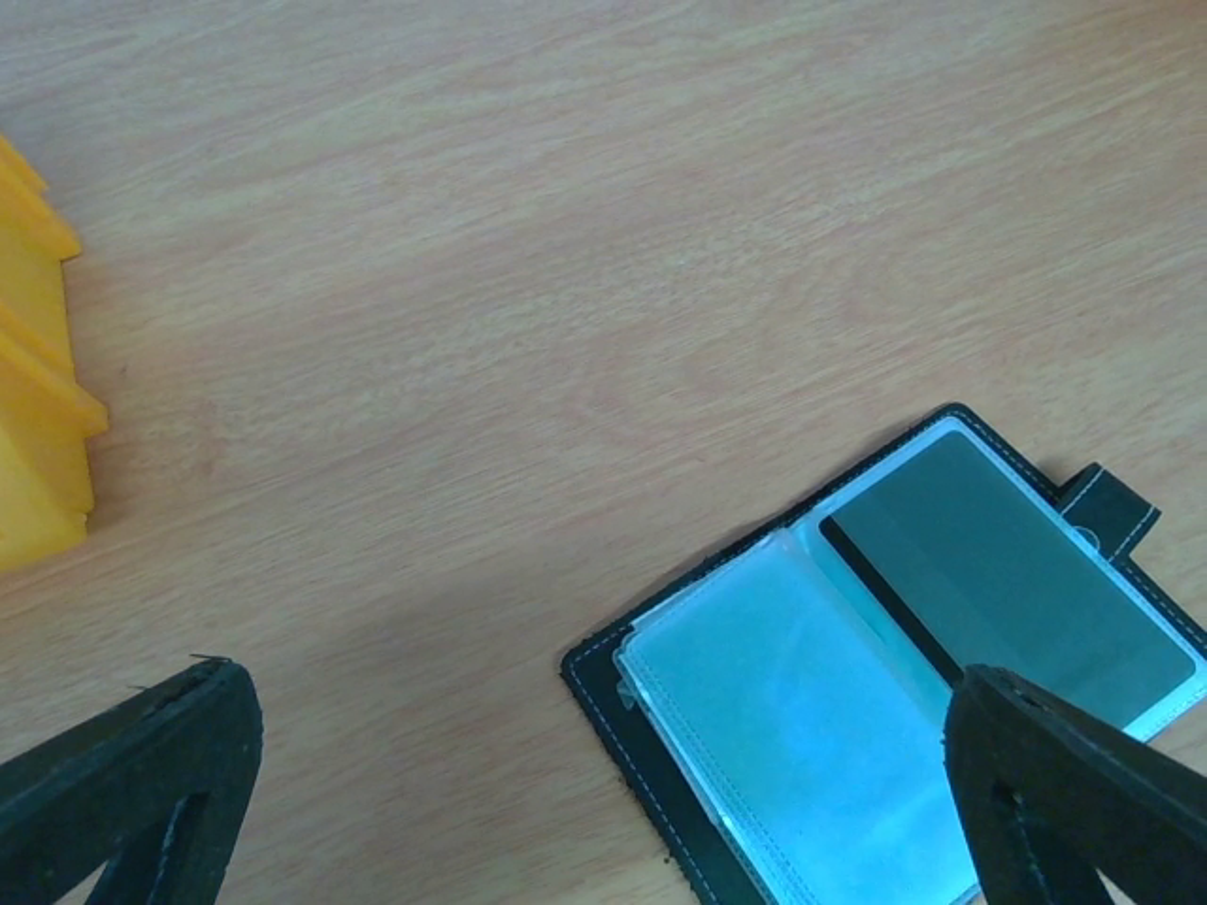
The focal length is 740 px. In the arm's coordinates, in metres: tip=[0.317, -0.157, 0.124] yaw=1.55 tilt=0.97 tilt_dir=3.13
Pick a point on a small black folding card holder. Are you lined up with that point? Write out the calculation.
Small black folding card holder: pixel (1096, 500)
Going straight down, the gripper lands at: (609, 788)
Offset right in the image: about 0.139 m
Offset up in the image: about 0.076 m
Image right, in the arm's axes = (cos(yaw), sin(yaw)) = (cos(1.55), sin(1.55)) = (0.021, 1.000)
Image up, in the arm's axes = (-sin(yaw), cos(yaw)) = (-1.000, 0.021)
Move = offset right * image right + offset up * image up = 0.139 * (0.021, 1.000) + 0.076 * (-1.000, 0.021) = (-0.073, 0.141) m
Target = tip + move = (0.317, -0.157) + (-0.073, 0.141) = (0.244, -0.016) m
Length of the move = sqrt((-0.073)^2 + 0.141^2) = 0.159 m
Lined up (within 0.02 m)? 0.159 >= 0.02, so no
